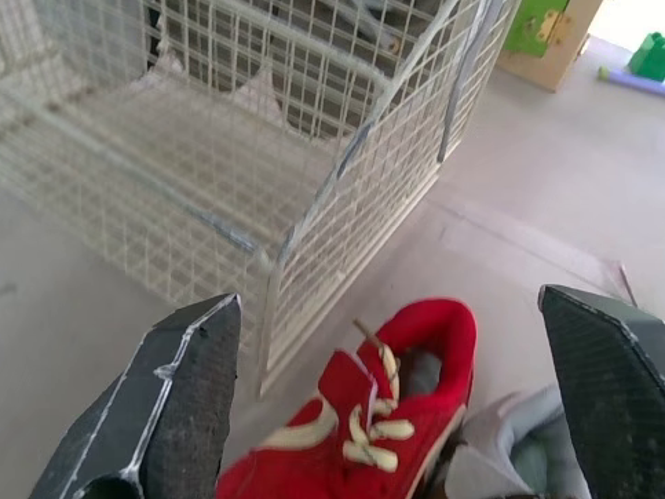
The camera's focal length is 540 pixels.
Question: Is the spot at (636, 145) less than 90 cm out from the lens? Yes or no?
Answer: yes

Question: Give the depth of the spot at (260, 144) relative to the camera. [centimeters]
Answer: 37.7

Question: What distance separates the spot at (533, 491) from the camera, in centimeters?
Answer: 18.3

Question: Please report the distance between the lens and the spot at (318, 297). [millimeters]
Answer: 277

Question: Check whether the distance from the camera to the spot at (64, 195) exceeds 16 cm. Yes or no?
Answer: yes

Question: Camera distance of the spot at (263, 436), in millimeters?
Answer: 246

